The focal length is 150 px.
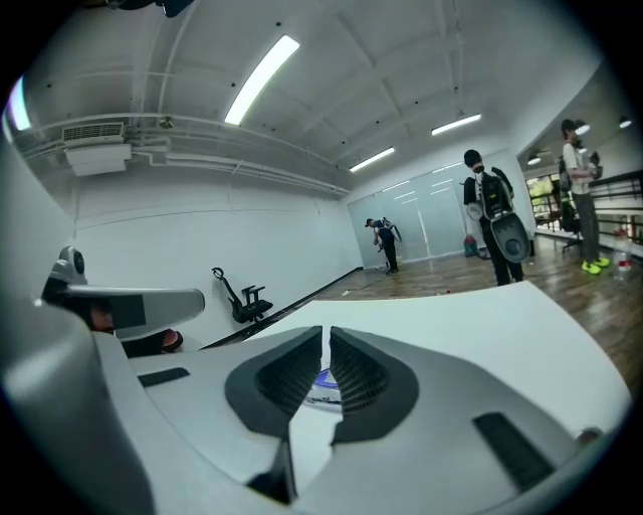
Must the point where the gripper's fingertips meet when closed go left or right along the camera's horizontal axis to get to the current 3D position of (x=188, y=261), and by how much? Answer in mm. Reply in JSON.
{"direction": "left", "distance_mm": 1947}

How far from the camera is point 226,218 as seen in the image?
7.546 ft

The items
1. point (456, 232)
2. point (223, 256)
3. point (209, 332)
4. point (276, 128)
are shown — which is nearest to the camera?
point (209, 332)

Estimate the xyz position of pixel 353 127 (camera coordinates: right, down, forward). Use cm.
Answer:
(70.5, -302.6, 294.9)

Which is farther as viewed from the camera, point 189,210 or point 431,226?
point 431,226

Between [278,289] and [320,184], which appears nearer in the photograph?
[278,289]

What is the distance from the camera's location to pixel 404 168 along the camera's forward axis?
3.67 metres

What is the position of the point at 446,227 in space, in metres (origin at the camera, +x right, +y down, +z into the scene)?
(3.205, -0.705, 3.296)

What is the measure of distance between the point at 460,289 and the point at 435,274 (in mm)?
901

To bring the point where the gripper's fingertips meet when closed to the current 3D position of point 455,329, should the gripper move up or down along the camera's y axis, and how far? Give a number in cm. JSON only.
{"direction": "down", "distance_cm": 11.3}

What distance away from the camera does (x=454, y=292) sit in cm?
163.9

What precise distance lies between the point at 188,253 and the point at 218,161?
4.765 ft

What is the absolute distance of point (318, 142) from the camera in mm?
3308

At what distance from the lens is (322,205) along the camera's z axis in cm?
420.2

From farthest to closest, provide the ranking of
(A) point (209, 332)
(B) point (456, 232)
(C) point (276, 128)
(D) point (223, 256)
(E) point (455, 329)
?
(B) point (456, 232), (C) point (276, 128), (D) point (223, 256), (A) point (209, 332), (E) point (455, 329)

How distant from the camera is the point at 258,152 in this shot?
2.71 m

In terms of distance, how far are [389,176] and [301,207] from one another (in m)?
2.73

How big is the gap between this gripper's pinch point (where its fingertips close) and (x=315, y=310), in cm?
56.2

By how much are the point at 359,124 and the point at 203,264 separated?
4.25m

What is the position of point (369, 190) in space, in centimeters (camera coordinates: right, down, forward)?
(142.6, -200.1, 442.3)

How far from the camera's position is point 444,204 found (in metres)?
3.23

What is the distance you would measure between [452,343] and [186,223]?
290.9cm

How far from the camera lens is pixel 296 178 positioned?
3.12m

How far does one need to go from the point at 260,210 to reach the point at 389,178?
3.65 m

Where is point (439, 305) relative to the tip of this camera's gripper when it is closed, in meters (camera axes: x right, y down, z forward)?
(0.348, 0.095, 0.265)

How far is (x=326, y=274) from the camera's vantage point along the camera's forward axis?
3.75 metres
